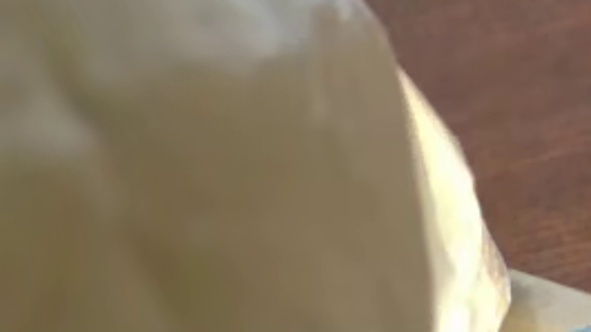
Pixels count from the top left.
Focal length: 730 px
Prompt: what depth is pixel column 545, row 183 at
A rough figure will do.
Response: 0.23 meters.

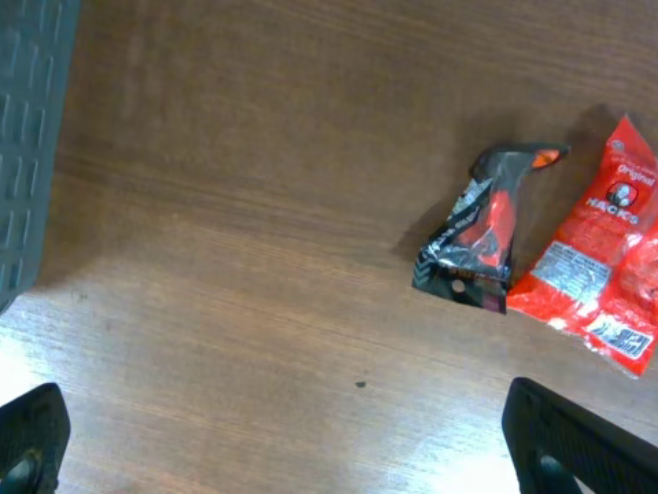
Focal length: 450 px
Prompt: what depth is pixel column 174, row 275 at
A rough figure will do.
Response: 0.36 meters.

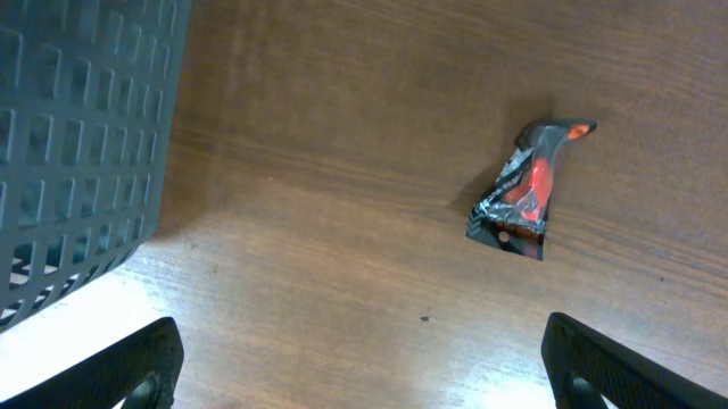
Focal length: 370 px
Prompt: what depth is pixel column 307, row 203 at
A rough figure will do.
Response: 0.36 meters.

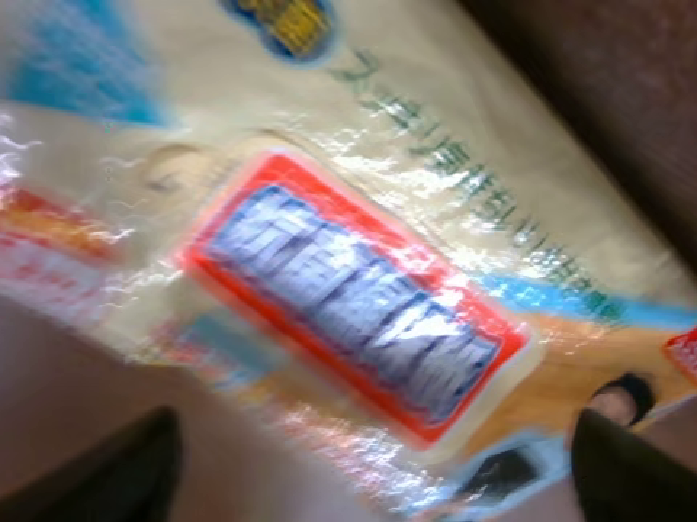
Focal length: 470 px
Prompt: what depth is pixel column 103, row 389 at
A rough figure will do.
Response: 0.19 meters.

